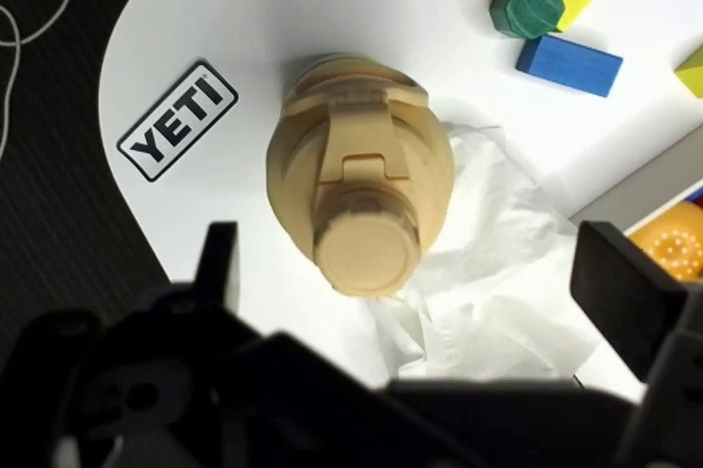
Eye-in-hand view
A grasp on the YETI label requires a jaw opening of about 4.4 cm.
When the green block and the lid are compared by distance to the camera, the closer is the lid.
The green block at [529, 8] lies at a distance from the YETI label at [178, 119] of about 26.6 cm.
